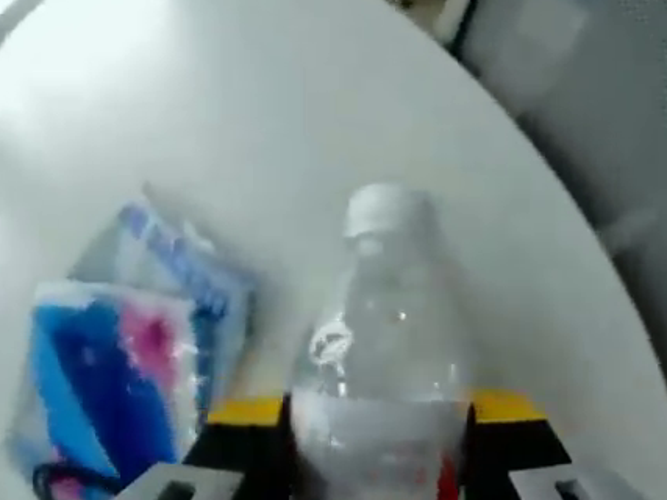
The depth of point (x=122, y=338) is 0.115 m.
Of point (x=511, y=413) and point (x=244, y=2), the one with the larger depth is point (x=244, y=2).
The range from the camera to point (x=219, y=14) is 0.242 m.
